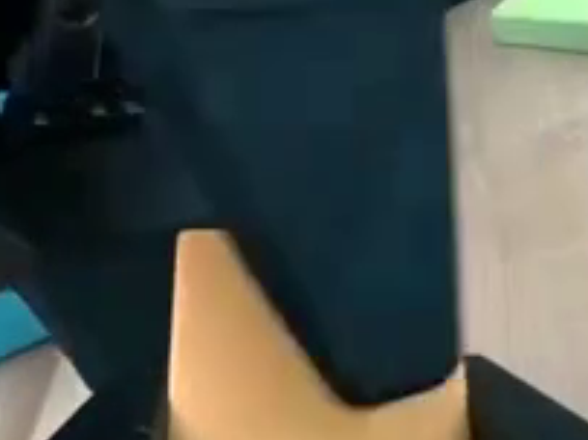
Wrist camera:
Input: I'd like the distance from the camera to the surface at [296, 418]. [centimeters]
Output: 9.4 cm
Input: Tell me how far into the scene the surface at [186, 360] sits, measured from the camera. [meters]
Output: 0.096 m
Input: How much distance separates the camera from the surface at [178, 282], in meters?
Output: 0.102 m
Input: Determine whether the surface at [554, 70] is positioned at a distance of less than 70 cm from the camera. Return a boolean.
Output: True
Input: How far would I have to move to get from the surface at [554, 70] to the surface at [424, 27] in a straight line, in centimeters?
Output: 27.7 cm
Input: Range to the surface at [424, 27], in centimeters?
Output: 9.0 cm
